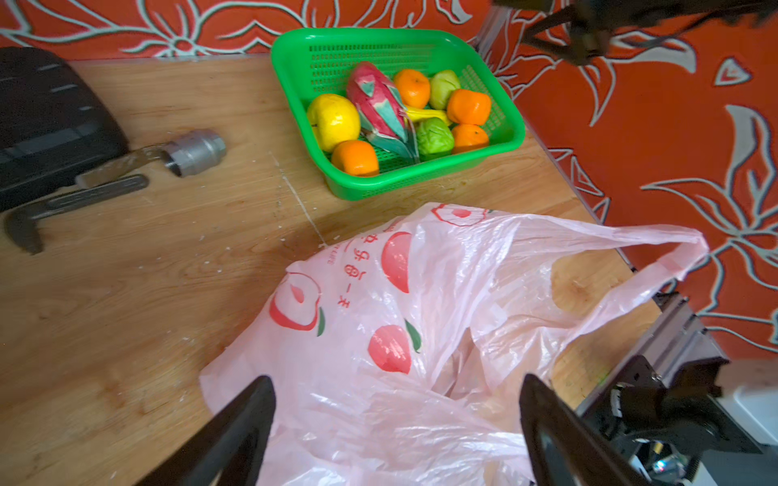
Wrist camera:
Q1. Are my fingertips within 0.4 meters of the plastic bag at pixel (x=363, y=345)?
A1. yes

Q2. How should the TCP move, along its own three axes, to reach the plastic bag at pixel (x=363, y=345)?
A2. left: 0.029 meters, down: 0.117 meters, forward: 0.125 meters

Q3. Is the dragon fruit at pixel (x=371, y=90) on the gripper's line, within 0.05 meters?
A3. no

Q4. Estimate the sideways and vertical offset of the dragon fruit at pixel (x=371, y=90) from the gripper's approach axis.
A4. left: 0.033 meters, up: 0.085 meters

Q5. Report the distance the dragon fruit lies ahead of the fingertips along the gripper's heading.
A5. around 0.393 meters

